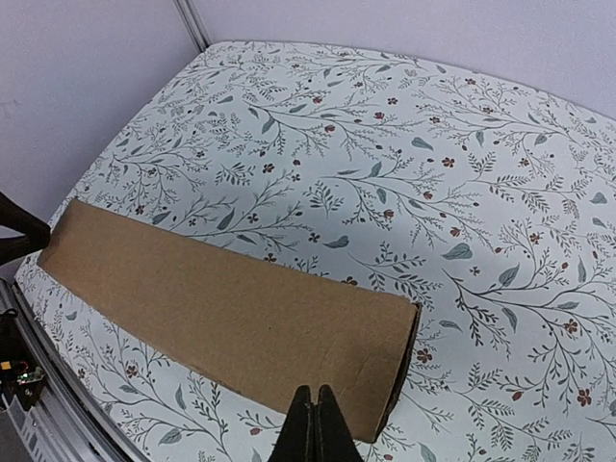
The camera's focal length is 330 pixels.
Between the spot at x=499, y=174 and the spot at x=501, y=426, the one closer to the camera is the spot at x=501, y=426.
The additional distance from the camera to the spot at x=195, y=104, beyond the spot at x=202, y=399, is 0.27 meters.
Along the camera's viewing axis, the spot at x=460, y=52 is 0.46 meters out.
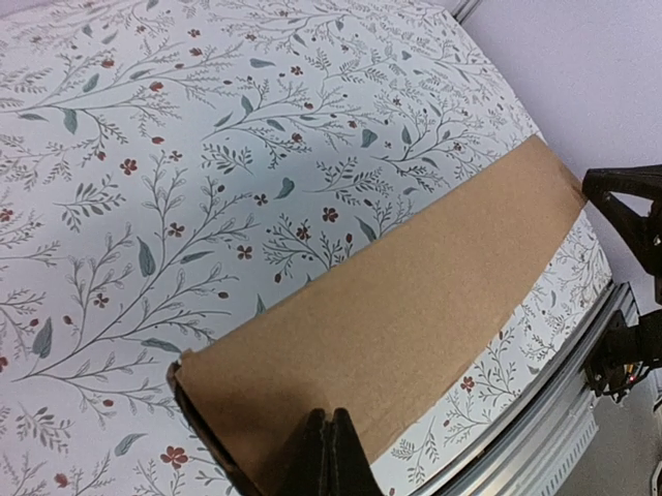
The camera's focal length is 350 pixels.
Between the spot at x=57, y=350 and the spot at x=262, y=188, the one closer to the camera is the spot at x=57, y=350.
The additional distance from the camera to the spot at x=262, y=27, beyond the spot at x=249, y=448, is 0.32 meters.
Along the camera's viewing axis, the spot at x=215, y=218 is 0.30 meters out.
